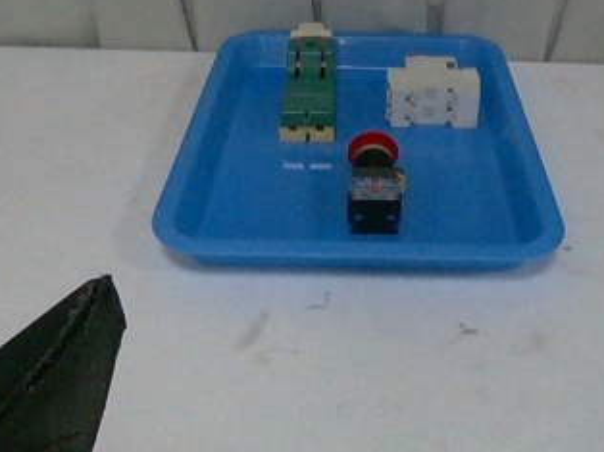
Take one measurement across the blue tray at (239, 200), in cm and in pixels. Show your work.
Actual size ≈ 25.8 cm
Opposite edges: (184, 143), (540, 155)
Size in pixels = sqrt((540 - 184)^2 + (155 - 143)^2) = 356 px
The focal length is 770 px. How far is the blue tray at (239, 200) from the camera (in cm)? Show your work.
Distance = focal length * actual size / size in pixels = 770 * 25.8 / 356 = 55.8 cm
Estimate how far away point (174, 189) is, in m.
0.51
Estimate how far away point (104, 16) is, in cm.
72.9
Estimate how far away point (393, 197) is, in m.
0.51
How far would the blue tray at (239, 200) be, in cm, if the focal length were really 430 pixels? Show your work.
Distance = focal length * actual size / size in pixels = 430 * 25.8 / 356 = 31.2 cm
